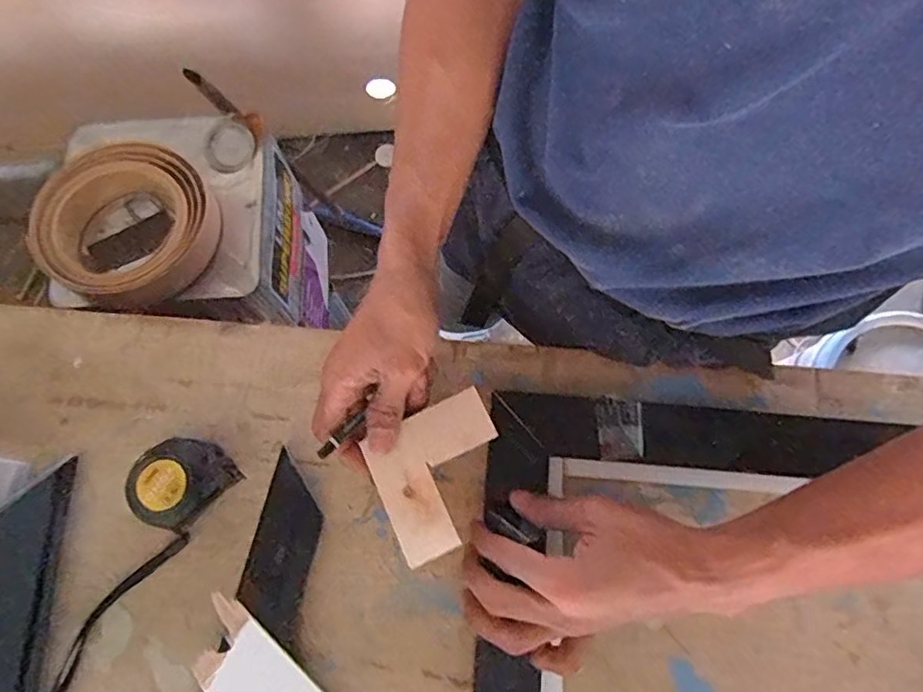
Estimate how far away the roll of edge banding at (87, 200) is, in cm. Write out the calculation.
Edges: (27, 225), (222, 225)
Actual size ≈ 21.3 cm
Size in pixels = 222 - 27 = 195 px
Focal length ≈ 590 px
Distance from the camera = focal length * actual size / size in pixels = 590 * 21.3 / 195 = 64.4 cm
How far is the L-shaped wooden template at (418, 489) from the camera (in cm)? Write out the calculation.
Edges: (376, 492), (497, 431)
Actual size ≈ 9.2 cm
Size in pixels = sqrt((497 - 376)^2 + (492 - 431)^2) = 136 px
Distance from the camera = focal length * actual size / size in pixels = 590 * 9.2 / 136 = 39.9 cm
